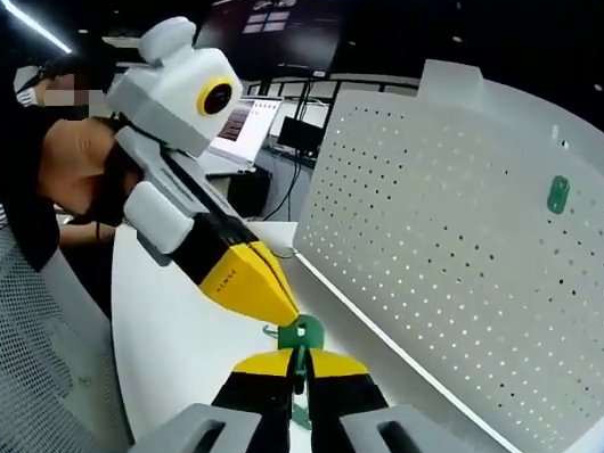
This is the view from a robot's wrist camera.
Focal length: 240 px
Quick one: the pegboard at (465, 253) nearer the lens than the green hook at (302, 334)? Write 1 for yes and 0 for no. 0
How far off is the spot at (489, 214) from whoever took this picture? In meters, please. It's 0.232 meters away.
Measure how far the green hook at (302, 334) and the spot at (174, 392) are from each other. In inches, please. My estimate is 7.3 inches.
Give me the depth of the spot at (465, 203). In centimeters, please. 25.8 centimeters or so.
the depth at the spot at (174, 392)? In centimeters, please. About 18.0 centimeters.
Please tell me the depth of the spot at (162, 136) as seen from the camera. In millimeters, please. Maybe 115 millimeters.
